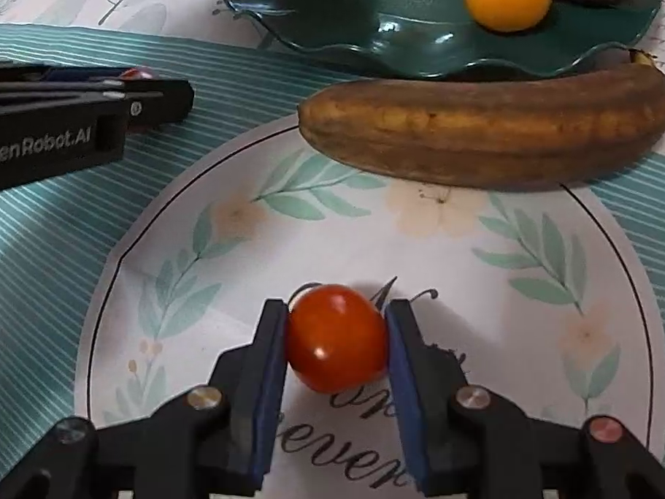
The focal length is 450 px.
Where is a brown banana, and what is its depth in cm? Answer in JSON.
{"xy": [502, 136], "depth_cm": 12.1}
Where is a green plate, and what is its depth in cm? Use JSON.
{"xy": [401, 21], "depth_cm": 18.3}
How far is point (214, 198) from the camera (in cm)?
16.2
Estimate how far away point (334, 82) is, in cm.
18.0
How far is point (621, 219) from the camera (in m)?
0.133
